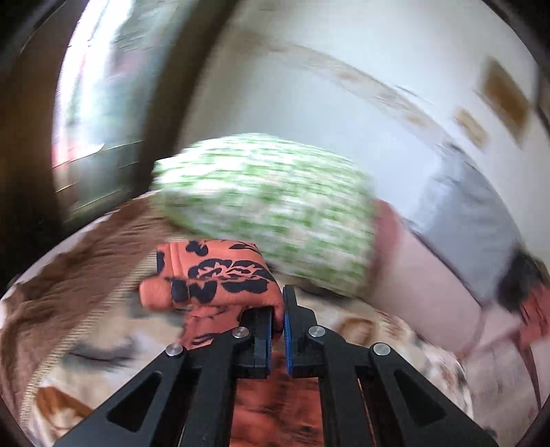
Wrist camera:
Using depth, how far is the spot at (326, 64) from the spot at (327, 129)? A rough figure will do.
Answer:
approx. 0.27 metres
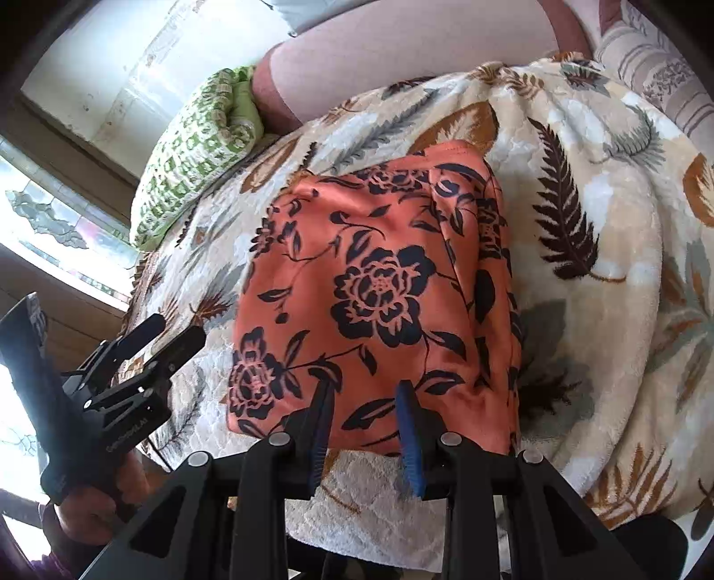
Using depth, how far is the spot at (193, 476) from the spot at (179, 170)? A rough figure will do.
Answer:
approx. 0.68 metres
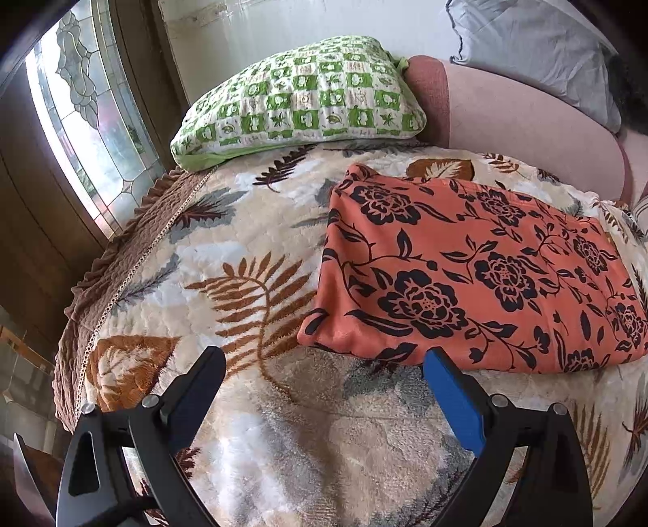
Using depth, how far is the green checked pillow located at (299, 101) from the spot at (238, 270)? A rough figure will do.
Answer:
approx. 0.32 metres
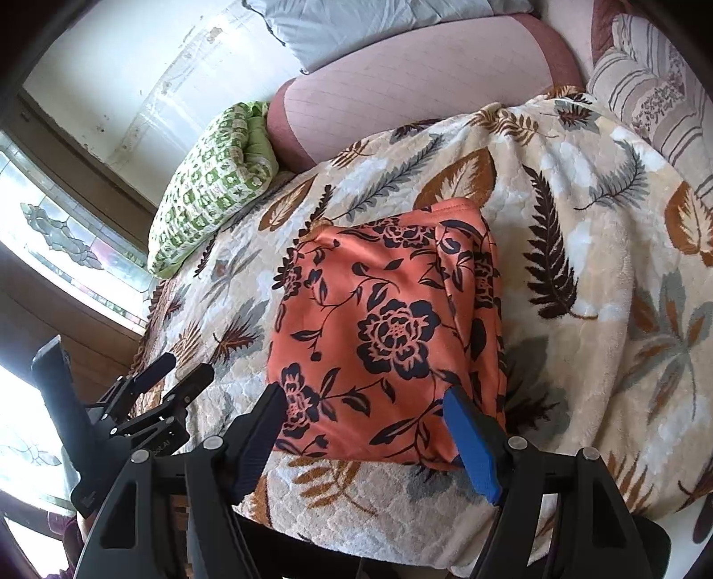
Using depth, how far is the spot at (493, 276) from the spot at (141, 230)? A rough figure will do.
Answer:
approx. 1.42 metres
